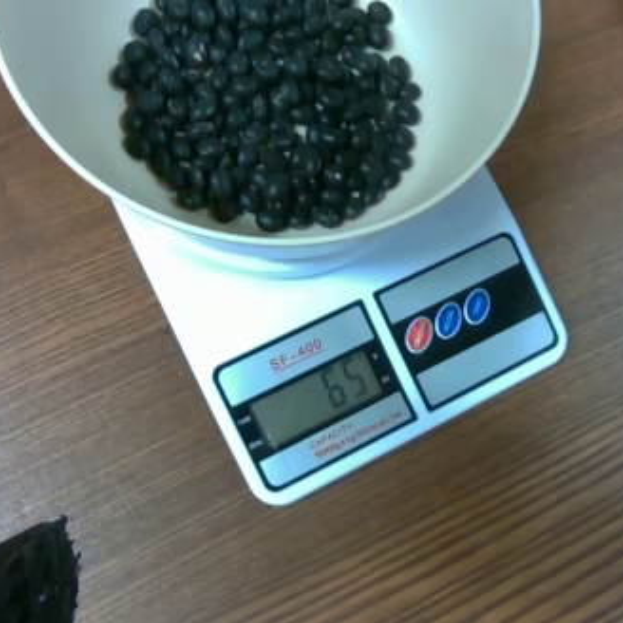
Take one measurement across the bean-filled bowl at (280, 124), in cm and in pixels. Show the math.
Actual size ≈ 13.6 cm
Opposite edges: (37, 129), (508, 129)
Size in the image = 508 − 37 = 471 px
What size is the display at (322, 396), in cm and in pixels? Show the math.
Actual size ≈ 5.1 cm
Opposite edges: (261, 427), (373, 371)
Size in the image = √((373 − 261)² + (427 − 371)²) = 125 px
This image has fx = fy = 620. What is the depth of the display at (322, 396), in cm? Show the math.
Depth = focal length × actual size / size in the image = 620 × 5.1 / 125 = 25.3 cm
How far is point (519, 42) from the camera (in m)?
0.200
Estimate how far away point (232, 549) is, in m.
0.257
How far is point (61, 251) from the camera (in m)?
0.266
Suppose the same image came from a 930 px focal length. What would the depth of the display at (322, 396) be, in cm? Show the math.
Depth = focal length × actual size / size in the image = 930 × 5.1 / 125 = 37.9 cm
